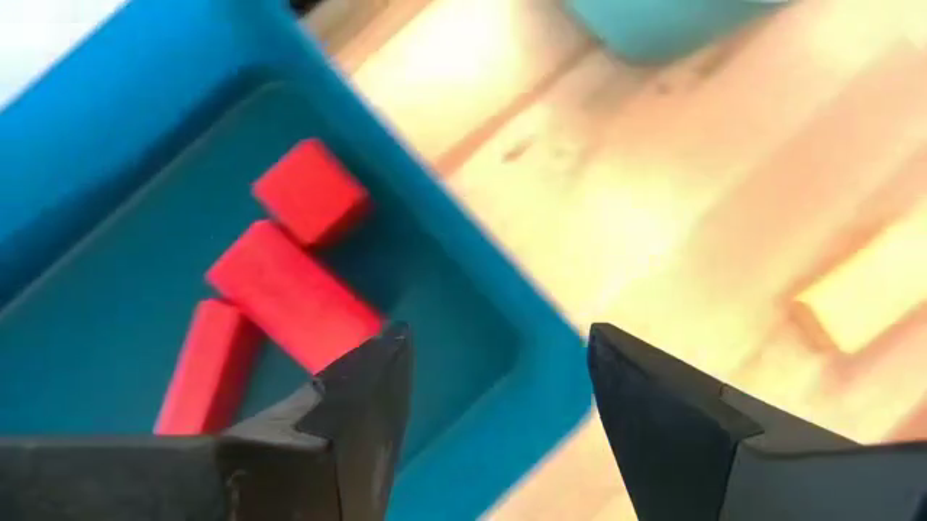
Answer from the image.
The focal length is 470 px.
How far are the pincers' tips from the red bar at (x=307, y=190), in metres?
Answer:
approx. 0.104 m
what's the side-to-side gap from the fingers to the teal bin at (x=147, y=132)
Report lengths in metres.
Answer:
0.135 m left
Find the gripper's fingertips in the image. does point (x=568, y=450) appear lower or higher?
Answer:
lower
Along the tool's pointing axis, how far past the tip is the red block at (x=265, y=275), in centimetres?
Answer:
approx. 6.1 cm
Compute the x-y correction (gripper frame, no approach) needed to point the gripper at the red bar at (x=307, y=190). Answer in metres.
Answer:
0.069 m left / 0.022 m up
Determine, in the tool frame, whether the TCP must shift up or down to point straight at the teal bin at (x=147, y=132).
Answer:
up
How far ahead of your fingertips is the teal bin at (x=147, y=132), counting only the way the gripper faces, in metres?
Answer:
approx. 0.091 m
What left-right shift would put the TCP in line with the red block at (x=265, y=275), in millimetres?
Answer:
83 mm left
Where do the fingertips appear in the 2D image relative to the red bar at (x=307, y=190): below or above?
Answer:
below
